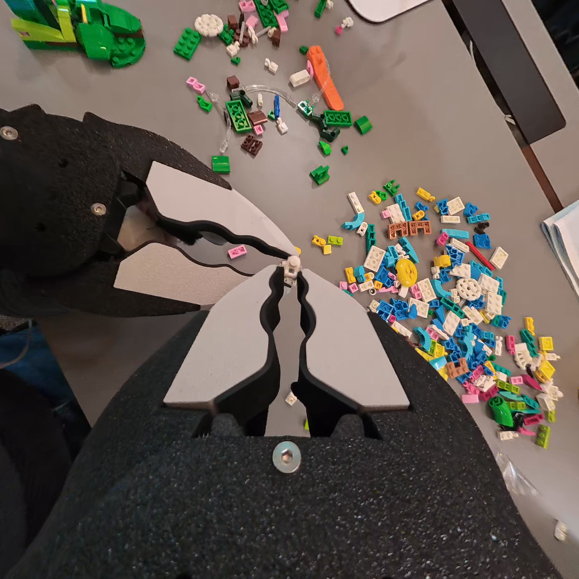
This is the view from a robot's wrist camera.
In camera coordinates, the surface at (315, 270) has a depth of 24.9 centimeters.
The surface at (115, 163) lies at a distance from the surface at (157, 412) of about 11.5 centimeters.
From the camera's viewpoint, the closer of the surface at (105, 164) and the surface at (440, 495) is the surface at (440, 495).
